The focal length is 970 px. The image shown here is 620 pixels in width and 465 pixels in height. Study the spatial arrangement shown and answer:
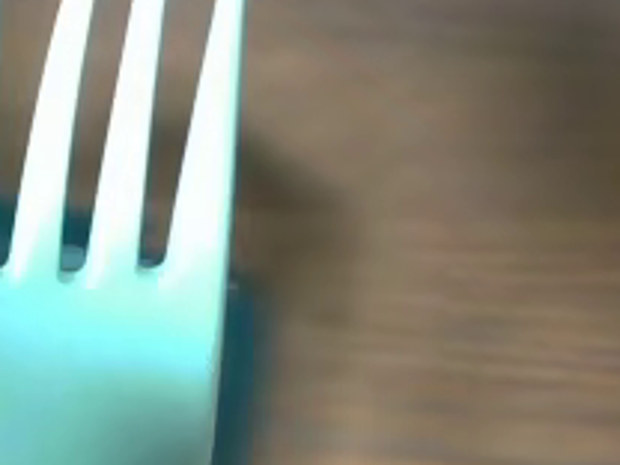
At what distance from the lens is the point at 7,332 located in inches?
3.00

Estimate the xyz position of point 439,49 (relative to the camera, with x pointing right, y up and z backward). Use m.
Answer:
(0.042, 0.064, -0.375)

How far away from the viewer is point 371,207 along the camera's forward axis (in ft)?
1.179

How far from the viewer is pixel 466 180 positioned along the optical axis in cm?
36.3

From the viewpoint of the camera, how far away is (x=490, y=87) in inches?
14.66

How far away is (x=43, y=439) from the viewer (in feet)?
0.255

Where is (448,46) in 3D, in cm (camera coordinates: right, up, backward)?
(4.5, 6.5, -37.6)

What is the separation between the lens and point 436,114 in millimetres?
369

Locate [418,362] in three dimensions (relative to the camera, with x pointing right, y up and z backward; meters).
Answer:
(0.035, -0.045, -0.346)

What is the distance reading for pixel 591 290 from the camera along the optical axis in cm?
35.5

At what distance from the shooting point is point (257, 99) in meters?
0.368

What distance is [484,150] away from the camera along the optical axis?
366 millimetres
